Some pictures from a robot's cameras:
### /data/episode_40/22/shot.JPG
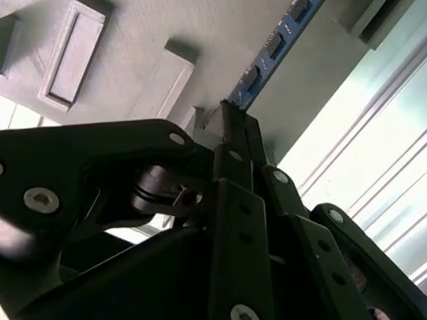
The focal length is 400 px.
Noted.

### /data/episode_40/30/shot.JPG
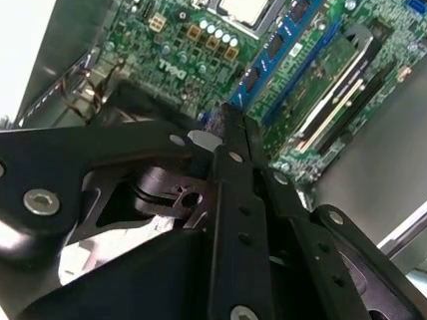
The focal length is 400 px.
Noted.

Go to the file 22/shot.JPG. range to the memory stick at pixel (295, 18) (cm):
14.7
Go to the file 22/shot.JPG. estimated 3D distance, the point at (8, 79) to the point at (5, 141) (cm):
15.2
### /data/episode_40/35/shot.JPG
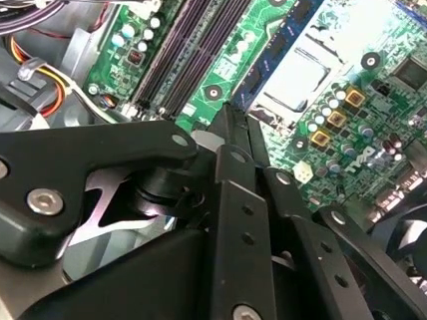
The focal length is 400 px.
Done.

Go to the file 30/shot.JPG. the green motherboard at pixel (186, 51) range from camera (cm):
34.5
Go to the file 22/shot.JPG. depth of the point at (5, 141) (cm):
8.1
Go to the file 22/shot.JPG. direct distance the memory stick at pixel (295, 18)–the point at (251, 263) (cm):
10.3
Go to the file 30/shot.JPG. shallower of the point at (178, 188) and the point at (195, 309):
point at (195, 309)
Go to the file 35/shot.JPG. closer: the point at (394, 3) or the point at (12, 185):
point at (12, 185)
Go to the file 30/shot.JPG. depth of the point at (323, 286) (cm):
8.1
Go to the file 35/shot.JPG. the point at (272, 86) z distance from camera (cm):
26.6
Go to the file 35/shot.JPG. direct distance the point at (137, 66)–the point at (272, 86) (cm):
9.2
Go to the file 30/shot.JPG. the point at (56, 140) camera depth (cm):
8.8
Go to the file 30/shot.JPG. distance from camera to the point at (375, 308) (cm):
10.4
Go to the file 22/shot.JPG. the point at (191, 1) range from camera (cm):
18.6
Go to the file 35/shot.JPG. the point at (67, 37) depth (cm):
27.2
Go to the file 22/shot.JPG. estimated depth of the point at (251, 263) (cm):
7.8
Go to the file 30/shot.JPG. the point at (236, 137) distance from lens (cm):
14.3
